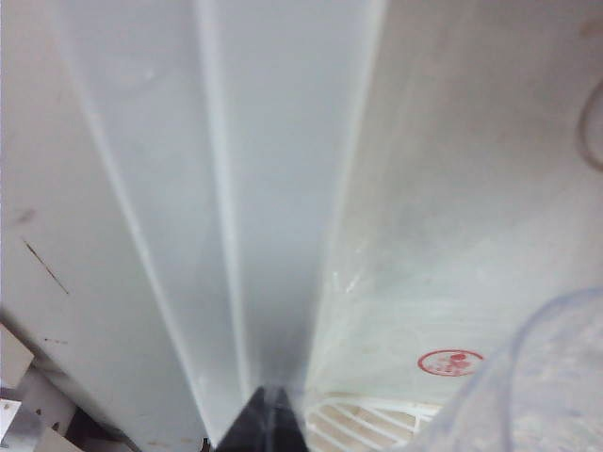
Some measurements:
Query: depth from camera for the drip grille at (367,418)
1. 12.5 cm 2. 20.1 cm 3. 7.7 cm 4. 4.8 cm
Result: 2
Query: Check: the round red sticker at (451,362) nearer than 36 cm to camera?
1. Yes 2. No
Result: 1
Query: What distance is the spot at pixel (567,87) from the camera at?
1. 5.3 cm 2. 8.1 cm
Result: 2
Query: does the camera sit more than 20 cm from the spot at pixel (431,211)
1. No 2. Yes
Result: 1
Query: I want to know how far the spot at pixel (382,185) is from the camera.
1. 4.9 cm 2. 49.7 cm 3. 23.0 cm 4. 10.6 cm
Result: 4
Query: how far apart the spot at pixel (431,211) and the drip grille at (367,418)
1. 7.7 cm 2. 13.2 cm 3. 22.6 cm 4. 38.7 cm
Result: 2
